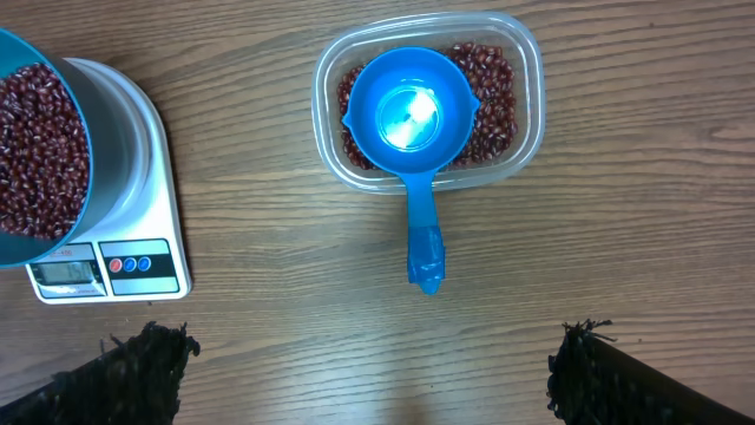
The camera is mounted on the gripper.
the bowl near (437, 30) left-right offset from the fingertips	right 4.2 centimetres
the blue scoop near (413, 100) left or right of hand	right
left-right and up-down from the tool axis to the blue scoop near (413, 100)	right 2.9 centimetres and up 2.5 centimetres
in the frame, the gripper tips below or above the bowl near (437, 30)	below
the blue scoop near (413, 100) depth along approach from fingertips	23.5 centimetres
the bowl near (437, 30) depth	26.2 centimetres
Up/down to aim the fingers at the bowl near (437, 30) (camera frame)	up
